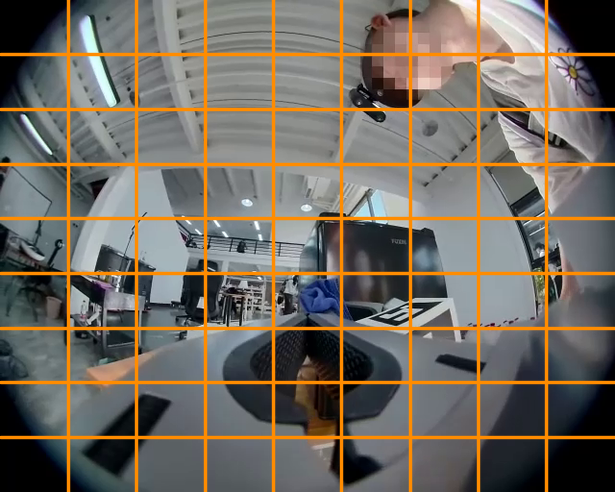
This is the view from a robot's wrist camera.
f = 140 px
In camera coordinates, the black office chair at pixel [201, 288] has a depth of 6 feet.
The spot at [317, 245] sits 1 foot from the camera.
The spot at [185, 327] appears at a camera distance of 7 feet.
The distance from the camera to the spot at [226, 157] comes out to 5 feet.
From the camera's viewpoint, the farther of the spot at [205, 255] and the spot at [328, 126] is the spot at [205, 255].
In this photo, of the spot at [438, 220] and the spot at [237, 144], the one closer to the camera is the spot at [237, 144].
